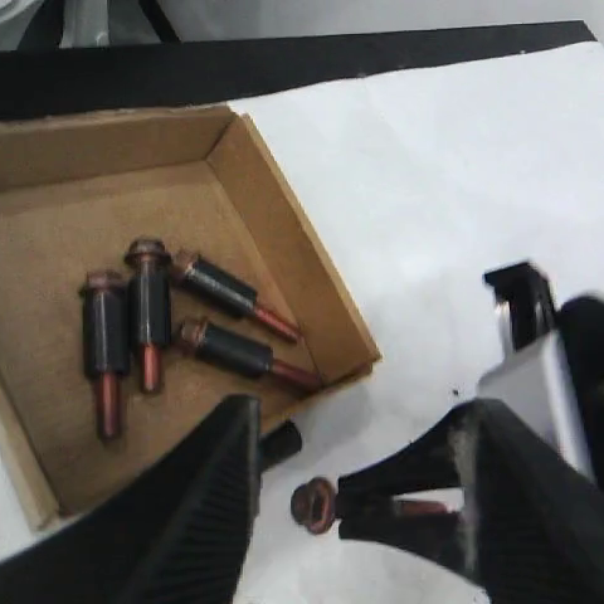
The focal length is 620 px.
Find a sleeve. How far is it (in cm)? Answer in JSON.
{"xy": [282, 441], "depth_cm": 28.2}
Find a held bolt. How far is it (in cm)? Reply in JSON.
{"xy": [312, 505], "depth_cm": 22.9}
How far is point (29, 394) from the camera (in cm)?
25.2
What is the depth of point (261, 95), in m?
0.40
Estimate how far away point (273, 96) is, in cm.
40.1
